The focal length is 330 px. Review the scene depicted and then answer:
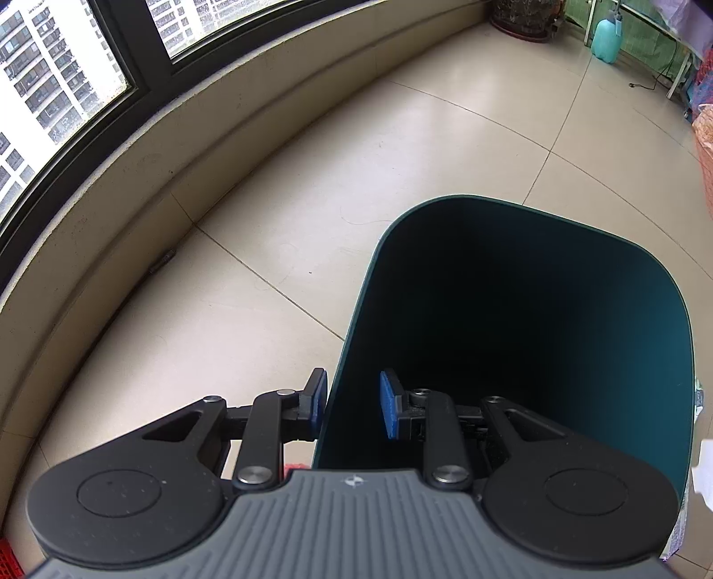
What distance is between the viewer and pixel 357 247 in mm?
500

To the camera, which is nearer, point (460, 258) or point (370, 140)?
point (460, 258)

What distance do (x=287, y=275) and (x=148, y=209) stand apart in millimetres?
263

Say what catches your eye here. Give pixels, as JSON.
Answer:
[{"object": "dark bin", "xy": [513, 334]}]

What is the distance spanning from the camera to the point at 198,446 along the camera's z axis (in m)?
0.068

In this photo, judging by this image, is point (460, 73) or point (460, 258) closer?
point (460, 258)

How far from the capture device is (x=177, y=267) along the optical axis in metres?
0.518

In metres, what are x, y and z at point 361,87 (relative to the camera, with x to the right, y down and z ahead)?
(0.017, -0.504, 0.687)

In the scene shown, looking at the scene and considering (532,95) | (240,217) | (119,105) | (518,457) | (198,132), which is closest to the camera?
(518,457)

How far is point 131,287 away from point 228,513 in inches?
23.19

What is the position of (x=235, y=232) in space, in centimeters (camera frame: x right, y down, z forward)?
(-20.0, -11.3, 53.3)

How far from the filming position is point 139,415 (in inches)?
16.31

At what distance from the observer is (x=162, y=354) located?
1.486ft

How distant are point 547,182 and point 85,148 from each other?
2.593 feet

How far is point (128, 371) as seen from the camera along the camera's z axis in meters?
0.446

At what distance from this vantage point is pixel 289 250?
0.508 meters

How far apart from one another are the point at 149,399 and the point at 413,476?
1.639ft

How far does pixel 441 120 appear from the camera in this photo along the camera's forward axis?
61.9 centimetres
